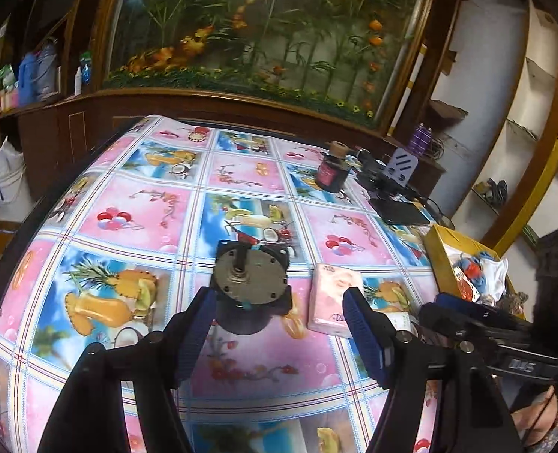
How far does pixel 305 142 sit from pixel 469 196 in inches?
45.11

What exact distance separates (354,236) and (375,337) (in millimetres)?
280

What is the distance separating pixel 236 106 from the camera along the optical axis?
3.555 ft

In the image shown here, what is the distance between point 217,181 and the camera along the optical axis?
14.01 inches

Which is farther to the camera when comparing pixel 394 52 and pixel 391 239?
pixel 394 52

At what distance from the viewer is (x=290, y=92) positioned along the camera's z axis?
1.153 meters

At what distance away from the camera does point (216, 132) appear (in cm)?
52.6

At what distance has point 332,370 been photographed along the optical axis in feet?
0.574

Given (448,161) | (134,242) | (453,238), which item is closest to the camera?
(134,242)

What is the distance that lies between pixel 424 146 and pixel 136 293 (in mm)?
1684

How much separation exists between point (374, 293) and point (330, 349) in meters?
0.104

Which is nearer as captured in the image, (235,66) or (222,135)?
(222,135)

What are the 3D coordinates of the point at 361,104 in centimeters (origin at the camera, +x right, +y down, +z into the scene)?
(52.5, -78.4, 126.0)

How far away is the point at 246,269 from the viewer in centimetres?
17.4

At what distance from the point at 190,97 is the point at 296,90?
59.0 centimetres

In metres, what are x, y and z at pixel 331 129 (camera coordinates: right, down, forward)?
(0.311, -0.582, 1.264)

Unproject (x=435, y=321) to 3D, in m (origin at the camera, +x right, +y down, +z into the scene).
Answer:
(0.116, 0.070, 0.131)

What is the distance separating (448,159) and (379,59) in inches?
35.90

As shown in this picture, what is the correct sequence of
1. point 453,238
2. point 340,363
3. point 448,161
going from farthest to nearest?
point 448,161 → point 453,238 → point 340,363

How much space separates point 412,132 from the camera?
132.6 cm

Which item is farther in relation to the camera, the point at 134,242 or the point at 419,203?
the point at 419,203

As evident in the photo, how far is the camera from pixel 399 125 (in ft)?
4.679

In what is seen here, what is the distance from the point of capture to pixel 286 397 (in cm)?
14.8
